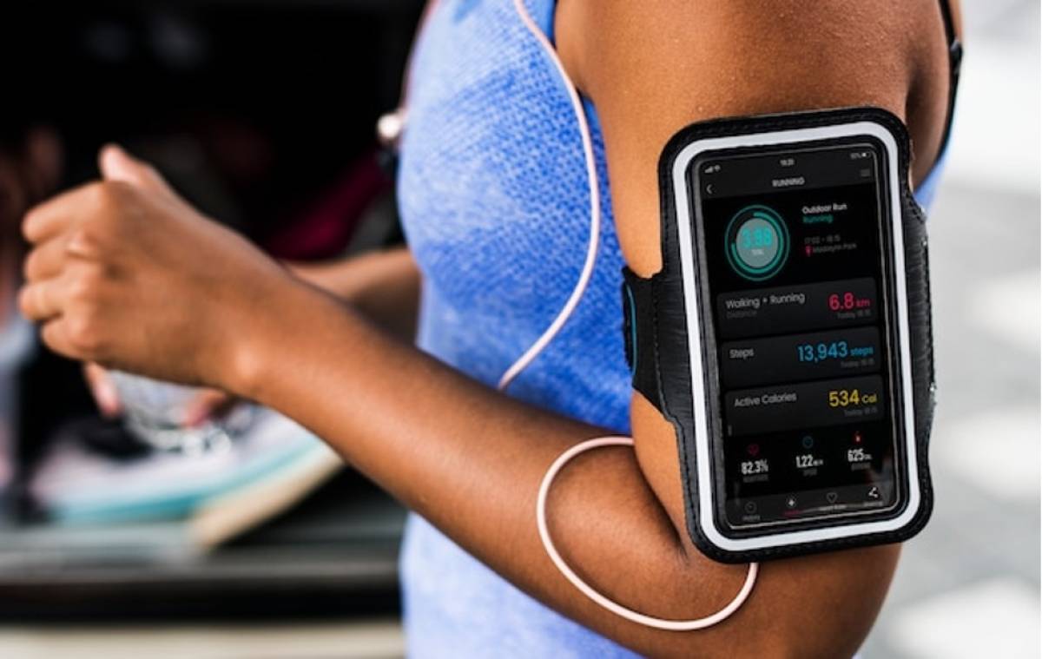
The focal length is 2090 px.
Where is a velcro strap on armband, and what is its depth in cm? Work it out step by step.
Position in the image: (641, 333)
Opposite edges: (631, 270), (651, 404)
Size in the image = sqrt((651 - 631)**2 + (404 - 270)**2) = 135 px
Actual size ~ 5.5 cm
Distance = focal length * actual size / size in the image = 2090 * 5.5 / 135 = 85.1 cm
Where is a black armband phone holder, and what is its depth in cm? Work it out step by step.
Position in the image: (791, 332)
Opposite edges: (778, 117), (803, 551)
Size in the image = sqrt((803 - 778)**2 + (551 - 117)**2) = 435 px
Actual size ~ 17.5 cm
Distance = focal length * actual size / size in the image = 2090 * 17.5 / 435 = 84.1 cm
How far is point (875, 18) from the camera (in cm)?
81.3
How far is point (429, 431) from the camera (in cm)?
92.4
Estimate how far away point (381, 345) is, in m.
0.960
